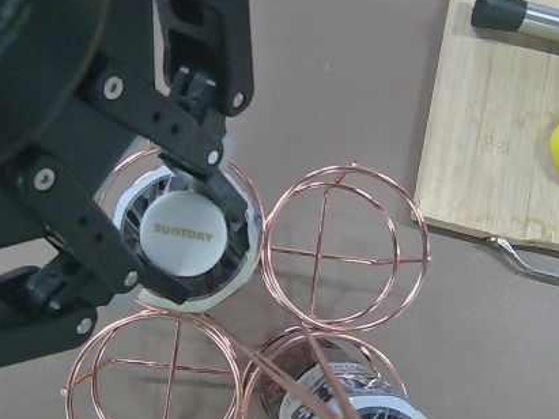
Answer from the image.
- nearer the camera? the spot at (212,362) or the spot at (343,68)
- The spot at (212,362) is nearer the lens.
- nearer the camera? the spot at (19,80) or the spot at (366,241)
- The spot at (19,80) is nearer the lens.
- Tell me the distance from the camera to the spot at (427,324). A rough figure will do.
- The spot at (427,324) sits about 0.47 m away.
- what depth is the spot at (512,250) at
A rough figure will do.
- Roughly 0.48 m from the viewpoint.
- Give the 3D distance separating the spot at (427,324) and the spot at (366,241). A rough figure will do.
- Somewhere around 0.08 m.
